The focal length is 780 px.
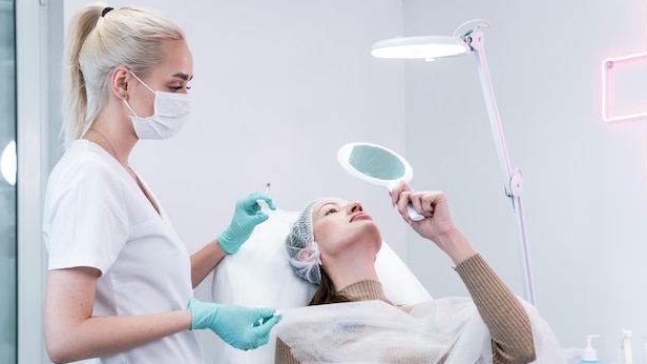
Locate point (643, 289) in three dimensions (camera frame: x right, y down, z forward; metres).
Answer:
(0.72, 0.24, 1.76)

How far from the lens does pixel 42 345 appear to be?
2.17 m

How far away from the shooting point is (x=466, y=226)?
7.63 feet

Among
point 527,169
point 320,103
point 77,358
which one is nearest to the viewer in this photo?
point 77,358

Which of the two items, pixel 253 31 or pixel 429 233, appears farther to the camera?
pixel 253 31

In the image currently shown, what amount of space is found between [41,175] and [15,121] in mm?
166

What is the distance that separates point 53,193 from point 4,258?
3.46 feet

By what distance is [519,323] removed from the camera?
4.54ft

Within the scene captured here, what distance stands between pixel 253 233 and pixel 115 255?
2.40ft

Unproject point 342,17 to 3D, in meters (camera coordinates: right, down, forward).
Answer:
(0.06, -0.53, 2.52)

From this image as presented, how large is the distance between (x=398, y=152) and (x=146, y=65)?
141cm

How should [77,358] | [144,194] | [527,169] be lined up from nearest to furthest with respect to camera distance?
1. [77,358]
2. [144,194]
3. [527,169]

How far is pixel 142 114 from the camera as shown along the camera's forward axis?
4.33 feet

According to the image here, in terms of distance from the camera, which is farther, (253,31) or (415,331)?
(253,31)

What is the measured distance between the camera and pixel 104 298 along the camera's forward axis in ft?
4.15

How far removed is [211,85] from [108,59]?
966mm

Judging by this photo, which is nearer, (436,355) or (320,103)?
(436,355)

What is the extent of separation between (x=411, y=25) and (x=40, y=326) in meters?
1.48

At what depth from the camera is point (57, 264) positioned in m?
1.16

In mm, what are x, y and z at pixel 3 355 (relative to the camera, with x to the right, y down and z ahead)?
(-882, 477, 2163)

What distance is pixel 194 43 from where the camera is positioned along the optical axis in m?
2.23

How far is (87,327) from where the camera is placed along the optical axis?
1150 mm

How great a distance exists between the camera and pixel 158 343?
1.32m
